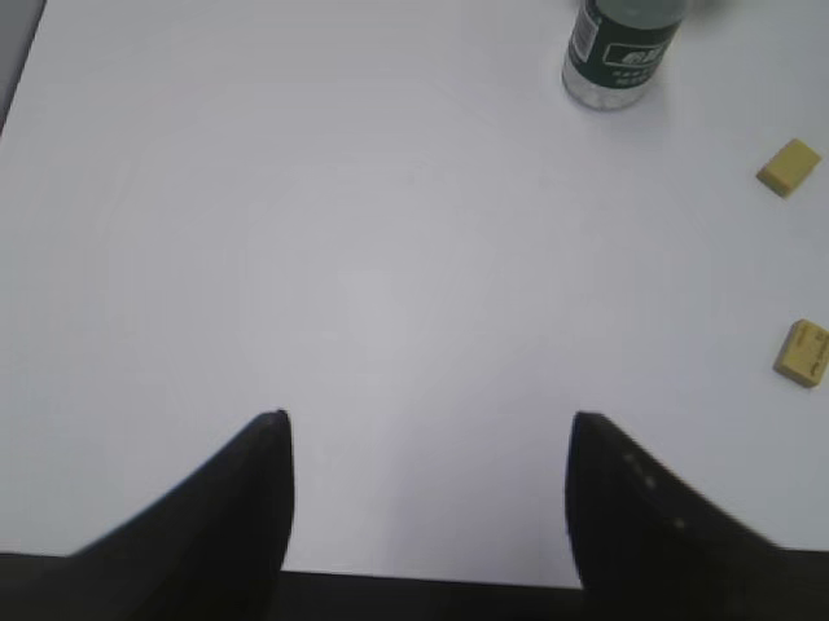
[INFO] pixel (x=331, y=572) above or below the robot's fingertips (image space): below
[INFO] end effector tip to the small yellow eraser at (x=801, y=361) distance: 315 millimeters
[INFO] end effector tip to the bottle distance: 325 millimeters
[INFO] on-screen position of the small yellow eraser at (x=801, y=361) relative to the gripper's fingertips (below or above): above
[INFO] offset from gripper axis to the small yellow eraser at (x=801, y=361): right by 209 millimeters, down by 93 millimeters
